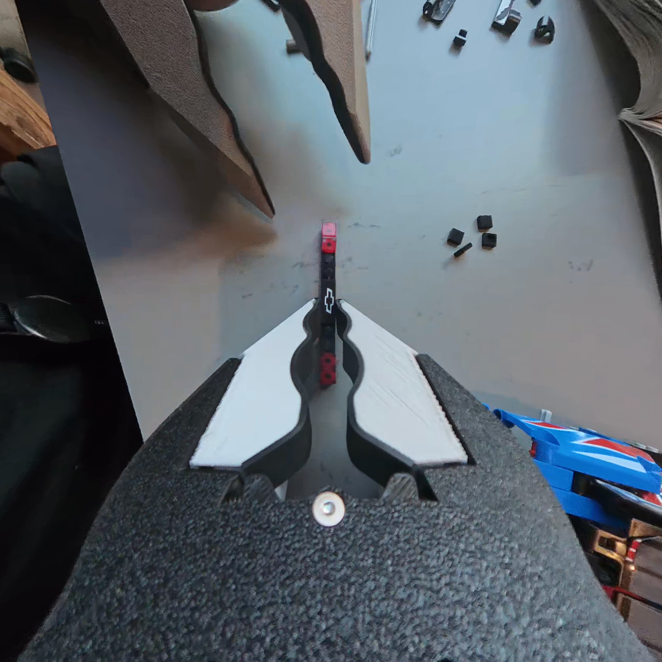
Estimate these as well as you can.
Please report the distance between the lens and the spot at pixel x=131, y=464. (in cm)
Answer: 6.3
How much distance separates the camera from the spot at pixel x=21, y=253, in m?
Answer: 0.181
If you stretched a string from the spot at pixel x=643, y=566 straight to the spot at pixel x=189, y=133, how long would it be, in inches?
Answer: 9.1
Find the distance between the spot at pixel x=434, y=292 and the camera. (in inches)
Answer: 6.6
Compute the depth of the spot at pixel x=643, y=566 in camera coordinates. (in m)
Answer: 0.095
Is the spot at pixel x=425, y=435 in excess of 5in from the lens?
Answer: no
